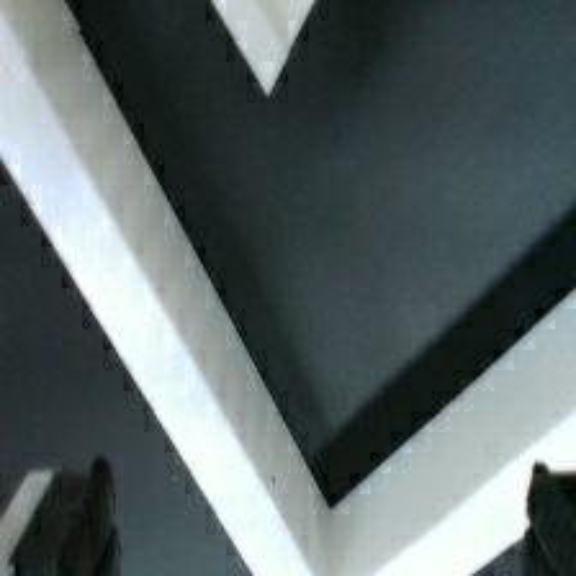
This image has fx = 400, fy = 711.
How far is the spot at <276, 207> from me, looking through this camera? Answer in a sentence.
The depth at the spot at <276, 207> is 152 millimeters.

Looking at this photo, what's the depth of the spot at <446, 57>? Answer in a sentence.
In this image, the depth of the spot at <446, 57> is roughly 134 millimeters.

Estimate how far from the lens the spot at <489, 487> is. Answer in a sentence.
The z-distance from the camera to the spot at <489, 487> is 143 millimeters.

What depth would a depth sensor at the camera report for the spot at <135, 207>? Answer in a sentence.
In camera coordinates, the spot at <135, 207> has a depth of 137 millimeters.

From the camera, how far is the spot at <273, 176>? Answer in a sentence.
The range from the camera to the spot at <273, 176> is 149 millimeters.

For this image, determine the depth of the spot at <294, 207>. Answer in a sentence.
The spot at <294, 207> is at a depth of 152 millimeters.

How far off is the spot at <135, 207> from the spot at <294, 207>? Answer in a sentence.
From the spot at <294, 207> to the spot at <135, 207> it is 56 millimeters.

